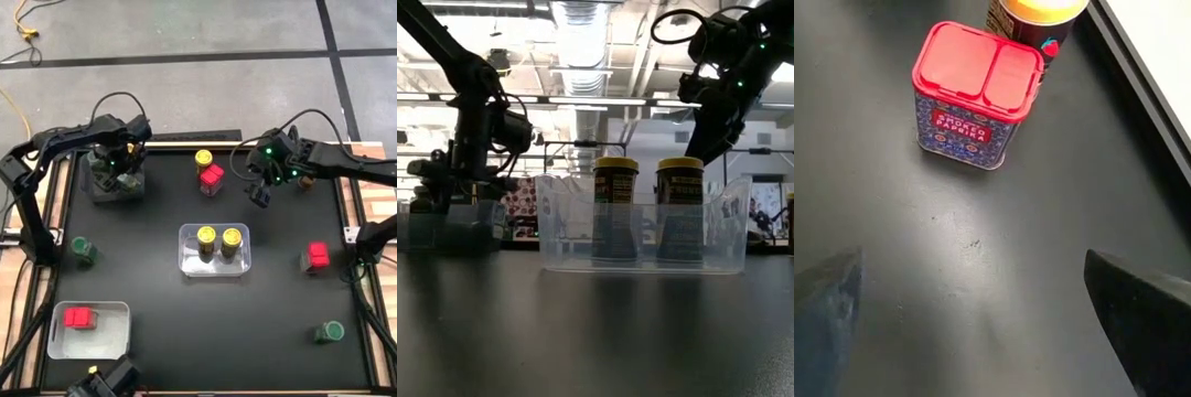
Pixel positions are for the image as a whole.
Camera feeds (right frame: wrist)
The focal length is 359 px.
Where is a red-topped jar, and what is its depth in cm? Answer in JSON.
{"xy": [974, 98], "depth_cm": 18.8}
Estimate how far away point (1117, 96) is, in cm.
28.6
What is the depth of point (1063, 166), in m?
0.269
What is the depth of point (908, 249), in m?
0.248
